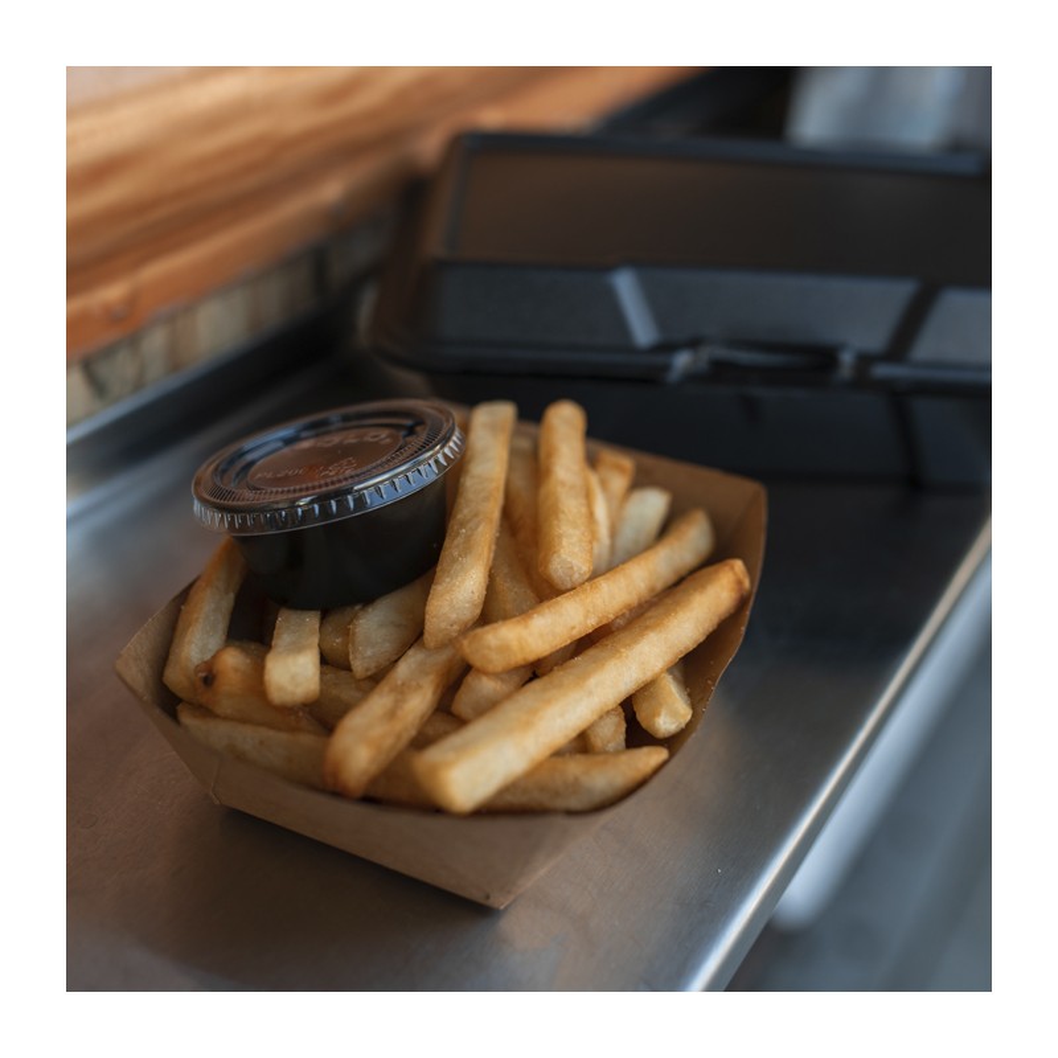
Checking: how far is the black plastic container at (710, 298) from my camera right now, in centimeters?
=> 53.8 cm
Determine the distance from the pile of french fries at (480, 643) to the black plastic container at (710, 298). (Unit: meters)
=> 0.197 m
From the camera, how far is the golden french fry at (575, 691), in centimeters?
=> 38.4 cm
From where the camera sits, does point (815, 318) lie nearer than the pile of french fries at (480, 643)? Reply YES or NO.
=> NO
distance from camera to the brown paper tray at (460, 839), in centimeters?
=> 37.1 cm
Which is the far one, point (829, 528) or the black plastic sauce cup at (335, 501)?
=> point (829, 528)
